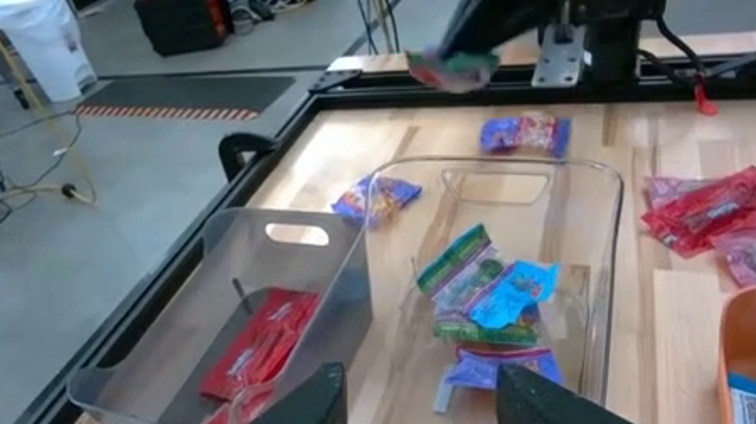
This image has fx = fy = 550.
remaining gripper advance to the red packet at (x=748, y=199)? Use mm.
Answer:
341 mm more.
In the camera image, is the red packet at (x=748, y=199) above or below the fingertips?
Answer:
The red packet at (x=748, y=199) appears above the fingertips in the camera image.
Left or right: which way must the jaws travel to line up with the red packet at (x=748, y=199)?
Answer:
Right, no doubt.
